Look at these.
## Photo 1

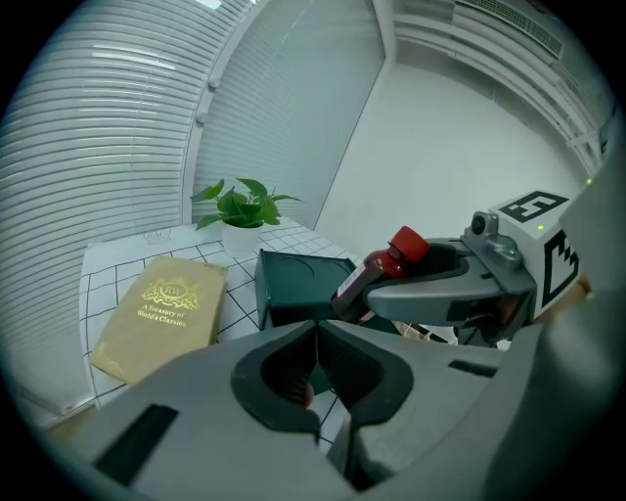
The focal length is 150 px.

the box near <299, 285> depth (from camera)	27 centimeters
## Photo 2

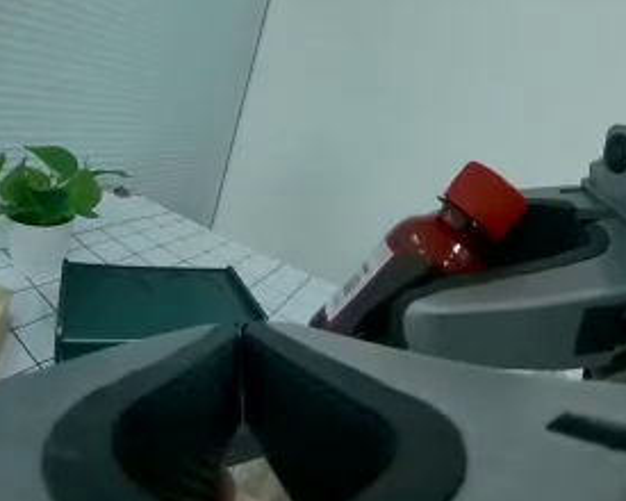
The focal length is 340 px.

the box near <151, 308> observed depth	38 centimeters
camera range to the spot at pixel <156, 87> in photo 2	80 centimeters
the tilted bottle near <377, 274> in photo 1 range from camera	12 centimeters
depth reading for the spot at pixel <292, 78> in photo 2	118 centimeters
